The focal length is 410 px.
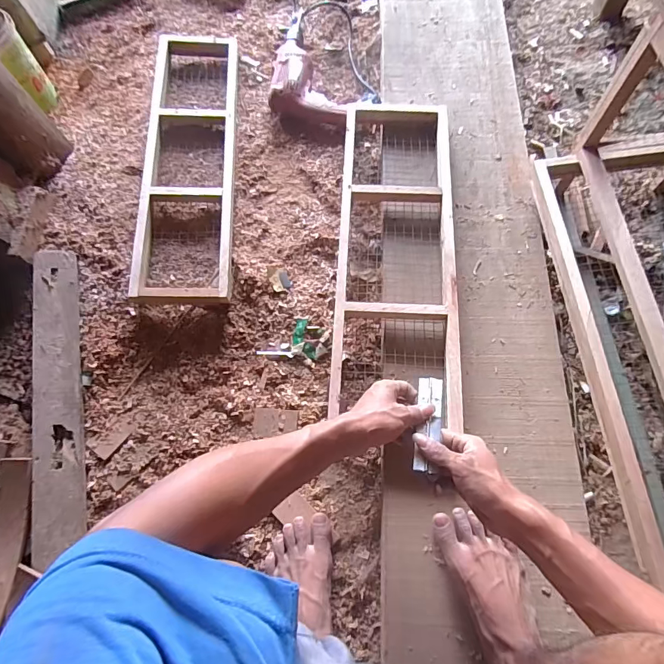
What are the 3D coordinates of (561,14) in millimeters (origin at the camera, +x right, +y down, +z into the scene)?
(547, -757, 973)

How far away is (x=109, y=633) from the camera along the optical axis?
7.11 inches

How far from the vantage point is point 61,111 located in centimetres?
89.9

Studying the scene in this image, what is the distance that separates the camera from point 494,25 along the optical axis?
916 millimetres

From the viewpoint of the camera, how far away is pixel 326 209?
2.597 feet

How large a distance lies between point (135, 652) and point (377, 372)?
52.2 cm

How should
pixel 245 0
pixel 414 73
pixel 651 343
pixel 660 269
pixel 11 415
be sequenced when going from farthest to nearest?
pixel 245 0
pixel 414 73
pixel 660 269
pixel 11 415
pixel 651 343

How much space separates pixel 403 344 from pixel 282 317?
0.22m

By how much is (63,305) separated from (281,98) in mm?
579

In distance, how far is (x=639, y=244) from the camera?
0.77m

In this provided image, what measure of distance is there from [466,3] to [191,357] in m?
1.00

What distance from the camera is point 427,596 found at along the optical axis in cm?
53.3

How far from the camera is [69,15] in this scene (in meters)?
1.01

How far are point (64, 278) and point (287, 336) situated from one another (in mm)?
399

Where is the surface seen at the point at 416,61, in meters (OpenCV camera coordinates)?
(0.184, -0.585, 0.883)

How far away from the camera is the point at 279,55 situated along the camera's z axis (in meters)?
0.89

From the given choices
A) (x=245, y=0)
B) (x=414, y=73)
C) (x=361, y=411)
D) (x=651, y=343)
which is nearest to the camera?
(x=361, y=411)

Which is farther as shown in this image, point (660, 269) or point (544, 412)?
point (660, 269)

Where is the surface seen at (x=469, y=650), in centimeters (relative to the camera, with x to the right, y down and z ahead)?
(17.2, 39.8, 51.1)

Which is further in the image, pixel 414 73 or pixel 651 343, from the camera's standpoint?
pixel 414 73

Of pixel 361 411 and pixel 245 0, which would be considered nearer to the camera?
pixel 361 411

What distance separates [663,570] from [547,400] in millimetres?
230

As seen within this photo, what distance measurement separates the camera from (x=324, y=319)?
0.72 metres
